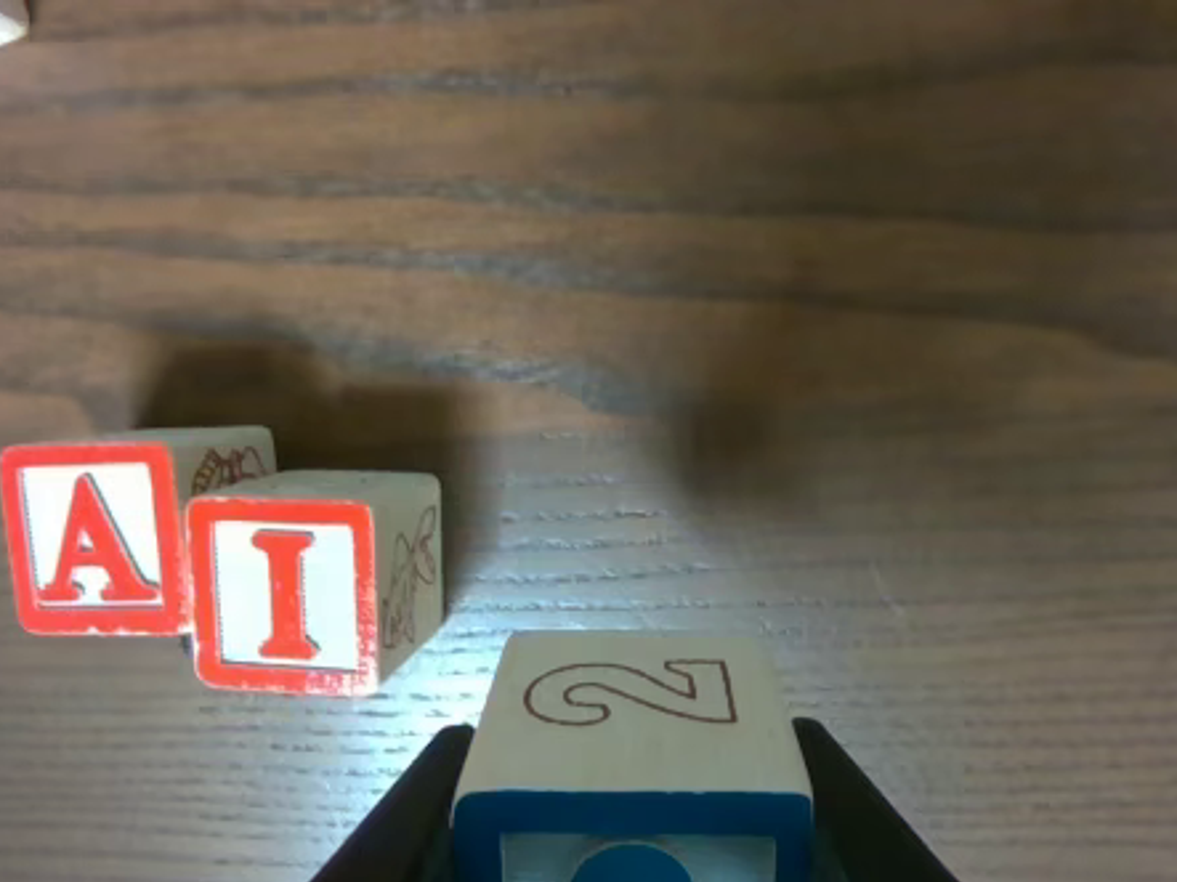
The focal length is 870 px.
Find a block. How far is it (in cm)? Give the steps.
Location: (633, 800)
Opposite edges: (458, 794), (809, 794)
Span in pixels = 809 − 458 = 351 px
Real span ≈ 2.9 cm
Distance = focal length × real span / span in pixels = 870 × 2.9 / 351 = 7.2 cm
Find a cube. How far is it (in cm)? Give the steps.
Location: (314, 540)
Opposite edges: (195, 583), (442, 583)
Span in pixels = 442 − 195 = 247 px
Real span ≈ 3.9 cm
Distance = focal length × real span / span in pixels = 870 × 3.9 / 247 = 13.7 cm
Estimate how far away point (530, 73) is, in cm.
14.3
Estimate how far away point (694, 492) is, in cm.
14.8
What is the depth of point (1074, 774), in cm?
14.6
